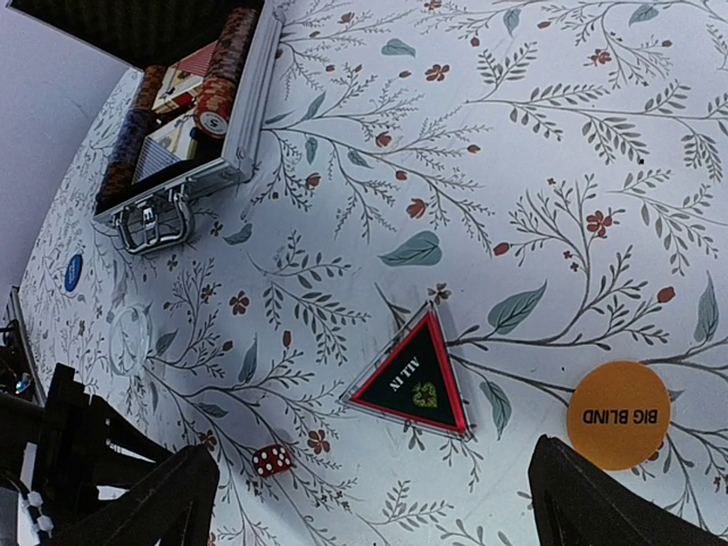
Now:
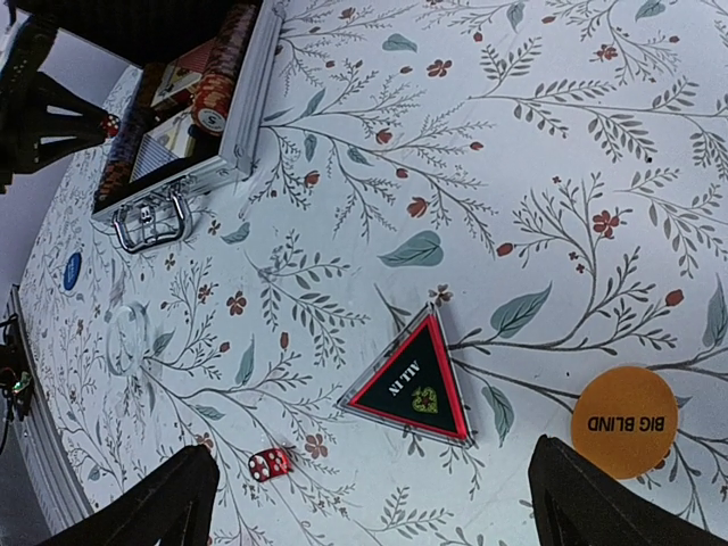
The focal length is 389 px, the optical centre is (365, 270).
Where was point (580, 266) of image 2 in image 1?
[574, 265]
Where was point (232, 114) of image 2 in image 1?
[234, 117]
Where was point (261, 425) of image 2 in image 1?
[264, 422]
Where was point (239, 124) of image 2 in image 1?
[241, 127]
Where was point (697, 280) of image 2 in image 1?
[688, 277]
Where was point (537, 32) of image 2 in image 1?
[532, 37]
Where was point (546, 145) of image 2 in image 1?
[541, 147]
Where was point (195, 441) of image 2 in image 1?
[198, 439]
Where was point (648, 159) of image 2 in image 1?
[641, 161]
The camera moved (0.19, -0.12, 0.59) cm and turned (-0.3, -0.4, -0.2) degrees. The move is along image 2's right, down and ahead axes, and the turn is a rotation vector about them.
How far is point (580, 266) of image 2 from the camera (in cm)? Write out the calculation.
Same point in image 1: (574, 265)
Lens distortion: too large to triangulate
Depth ≈ 15.8 cm
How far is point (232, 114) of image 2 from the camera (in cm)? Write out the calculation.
Same point in image 1: (234, 117)
Lens distortion: too large to triangulate
Depth ≈ 25.5 cm
